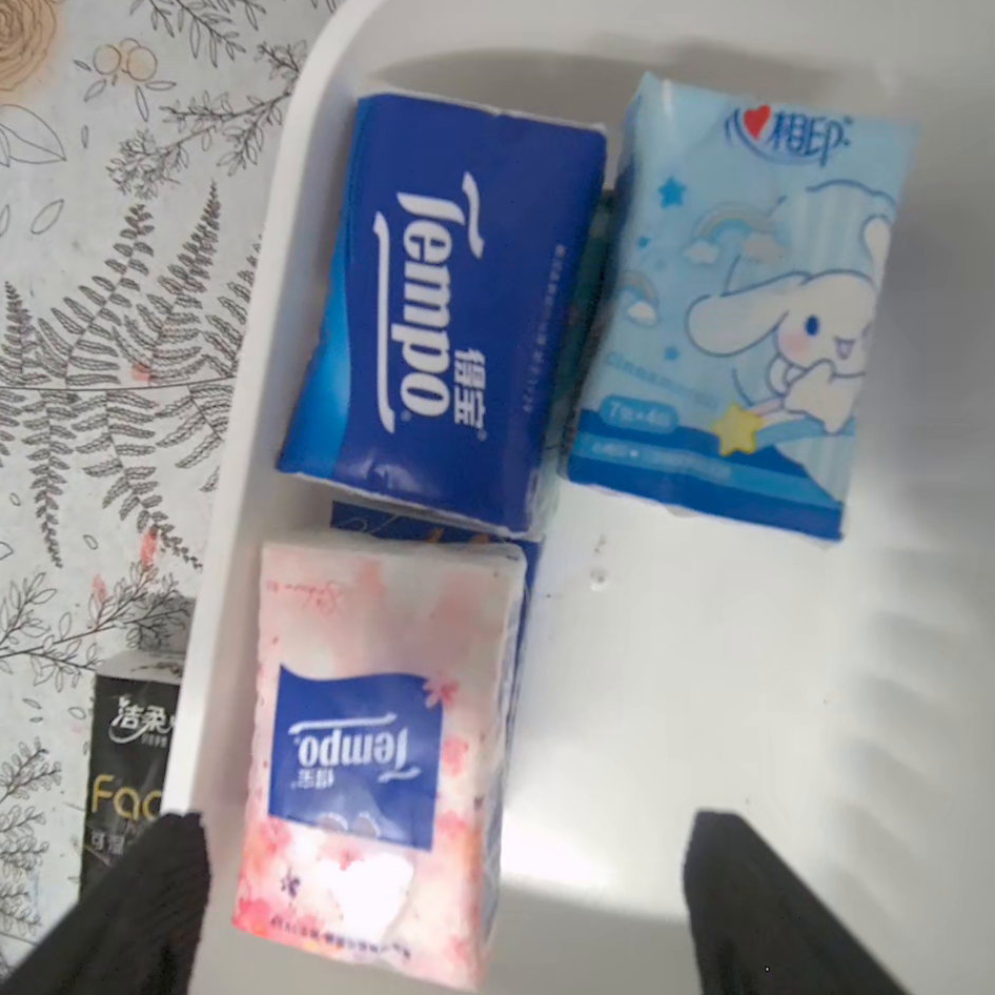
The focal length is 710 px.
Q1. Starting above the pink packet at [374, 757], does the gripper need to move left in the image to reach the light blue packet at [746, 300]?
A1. no

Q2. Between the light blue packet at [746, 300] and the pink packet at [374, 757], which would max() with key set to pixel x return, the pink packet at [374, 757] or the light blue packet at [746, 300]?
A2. the light blue packet

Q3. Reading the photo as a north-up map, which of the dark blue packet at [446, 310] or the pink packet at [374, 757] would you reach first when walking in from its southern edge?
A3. the pink packet

